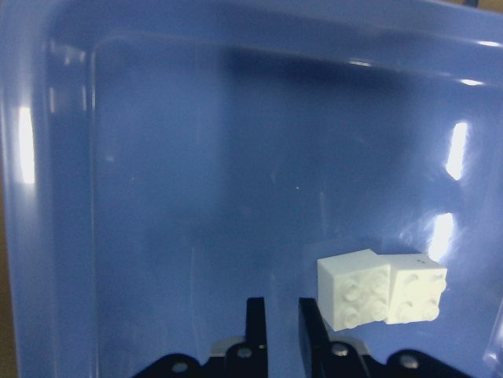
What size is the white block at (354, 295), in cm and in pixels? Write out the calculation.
Real size ~ 3.7 cm
Opposite edges: (353, 252), (355, 326)
Apparent size = sqrt((355 - 353)**2 + (326 - 252)**2) = 74 px
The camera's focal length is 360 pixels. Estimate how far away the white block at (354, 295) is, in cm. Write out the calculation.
Distance = focal length * real size / apparent size = 360 * 3.7 / 74 = 18.0 cm
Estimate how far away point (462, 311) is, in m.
0.237
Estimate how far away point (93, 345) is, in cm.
17.2
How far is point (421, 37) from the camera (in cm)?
14.7
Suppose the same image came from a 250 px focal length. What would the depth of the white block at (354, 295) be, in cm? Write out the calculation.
Distance = focal length * real size / apparent size = 250 * 3.7 / 74 = 12.5 cm
